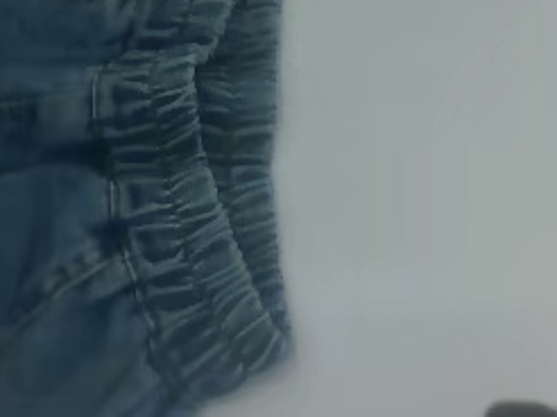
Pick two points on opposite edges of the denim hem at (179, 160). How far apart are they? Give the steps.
Actual size ≈ 6.3 cm
Opposite edges: (112, 161), (271, 160)
Size in the image = √((271 − 112)² + (161 − 160)²) = 159 px
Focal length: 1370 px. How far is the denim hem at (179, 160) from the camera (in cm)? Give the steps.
Distance = focal length × actual size / size in the image = 1370 × 6.3 / 159 = 54.3 cm
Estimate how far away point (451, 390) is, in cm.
47.7
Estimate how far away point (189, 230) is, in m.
0.525
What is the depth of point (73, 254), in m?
0.525
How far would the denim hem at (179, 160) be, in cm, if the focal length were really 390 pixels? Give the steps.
Distance = focal length × actual size / size in the image = 390 × 6.3 / 159 = 15.5 cm
